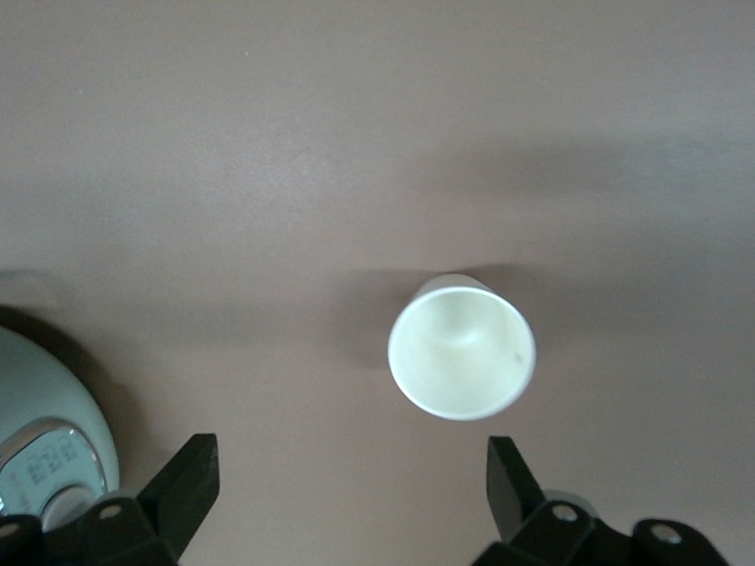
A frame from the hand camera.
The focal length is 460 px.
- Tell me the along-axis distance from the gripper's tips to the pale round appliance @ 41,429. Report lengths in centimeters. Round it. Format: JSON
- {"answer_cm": 13}
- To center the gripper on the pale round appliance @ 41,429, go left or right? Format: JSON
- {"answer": "left"}
